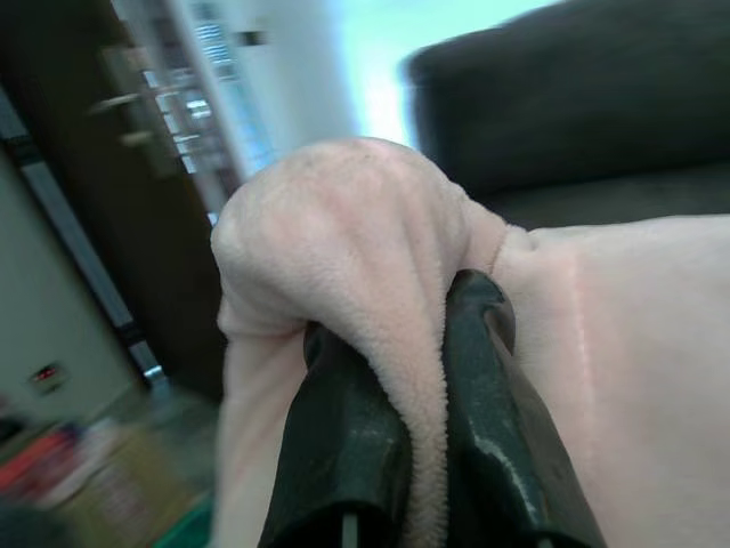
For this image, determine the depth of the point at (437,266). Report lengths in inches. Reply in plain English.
The point at (437,266) appears at a camera distance of 2.8 inches.
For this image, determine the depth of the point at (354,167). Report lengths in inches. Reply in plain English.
The point at (354,167) appears at a camera distance of 2.9 inches.
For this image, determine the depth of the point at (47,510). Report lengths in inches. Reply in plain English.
The point at (47,510) appears at a camera distance of 28.1 inches.
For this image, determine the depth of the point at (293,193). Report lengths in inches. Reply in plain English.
The point at (293,193) appears at a camera distance of 2.8 inches.
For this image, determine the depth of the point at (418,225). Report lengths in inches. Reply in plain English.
The point at (418,225) appears at a camera distance of 2.8 inches.
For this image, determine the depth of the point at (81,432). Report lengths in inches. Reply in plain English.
The point at (81,432) appears at a camera distance of 35.6 inches.
